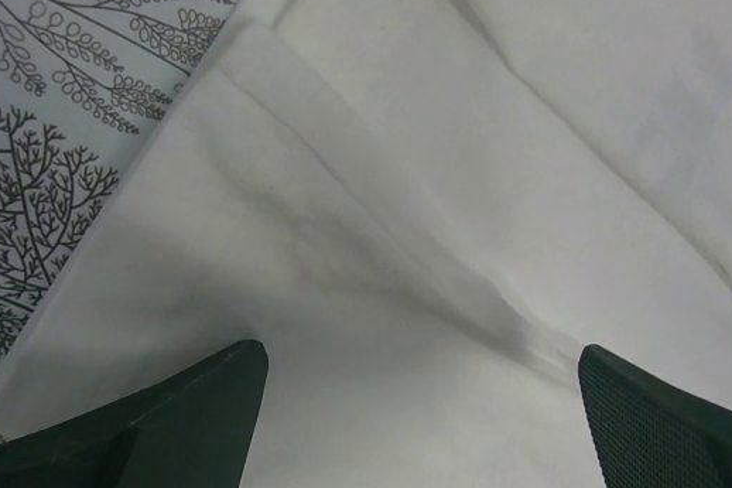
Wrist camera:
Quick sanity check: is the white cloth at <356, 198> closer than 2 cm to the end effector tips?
No.
